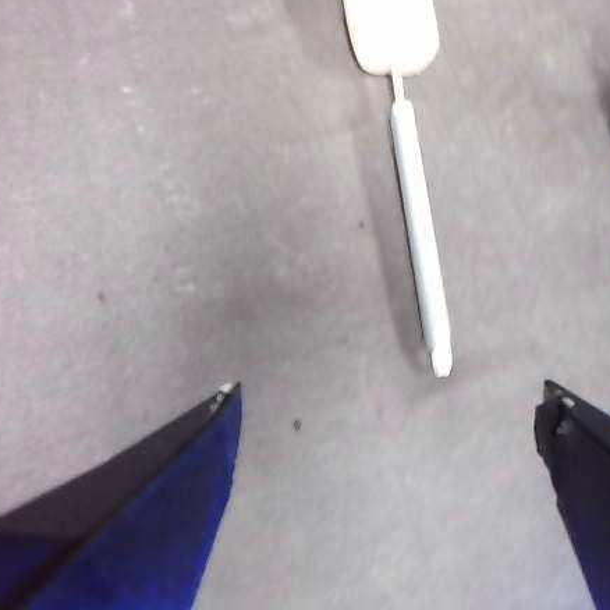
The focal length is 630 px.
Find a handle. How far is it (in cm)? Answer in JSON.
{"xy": [412, 181], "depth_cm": 36.3}
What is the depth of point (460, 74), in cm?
42.9
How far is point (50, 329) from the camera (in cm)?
32.6
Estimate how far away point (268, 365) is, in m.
0.334
